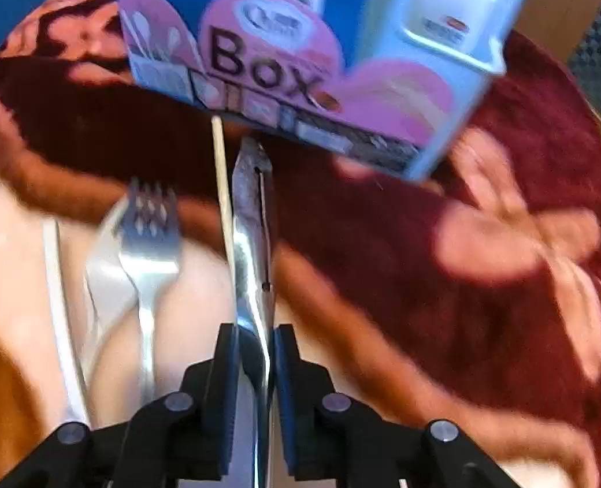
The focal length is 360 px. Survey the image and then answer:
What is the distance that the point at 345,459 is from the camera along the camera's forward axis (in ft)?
0.207

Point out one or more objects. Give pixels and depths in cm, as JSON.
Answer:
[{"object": "blanket-covered counter", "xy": [513, 249], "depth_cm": 16.4}, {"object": "utensil box", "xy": [311, 36], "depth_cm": 11.5}, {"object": "loose chopstick", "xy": [221, 186], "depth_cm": 15.3}, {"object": "steel knife", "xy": [253, 220], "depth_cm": 13.8}]

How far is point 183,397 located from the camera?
0.242ft

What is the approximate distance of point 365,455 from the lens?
0.062m

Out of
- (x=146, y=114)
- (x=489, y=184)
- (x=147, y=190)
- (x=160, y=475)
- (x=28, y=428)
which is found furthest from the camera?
(x=489, y=184)

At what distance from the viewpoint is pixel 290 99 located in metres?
0.150

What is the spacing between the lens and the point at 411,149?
0.162 metres

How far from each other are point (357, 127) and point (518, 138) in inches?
5.74

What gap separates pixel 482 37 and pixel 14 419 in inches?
10.72

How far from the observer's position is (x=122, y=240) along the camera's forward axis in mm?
129

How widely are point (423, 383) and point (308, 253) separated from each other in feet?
0.237

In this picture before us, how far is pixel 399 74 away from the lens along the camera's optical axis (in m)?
0.124

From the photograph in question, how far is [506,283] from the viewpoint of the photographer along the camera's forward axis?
6.12 inches

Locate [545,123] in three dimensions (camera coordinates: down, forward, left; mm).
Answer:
(-98, 231, -207)

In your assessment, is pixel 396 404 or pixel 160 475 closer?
pixel 160 475

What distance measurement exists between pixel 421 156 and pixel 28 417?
0.213 m

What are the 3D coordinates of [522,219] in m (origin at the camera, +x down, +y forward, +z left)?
(-0.016, 0.202, -0.148)

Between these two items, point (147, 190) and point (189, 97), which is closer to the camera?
point (147, 190)
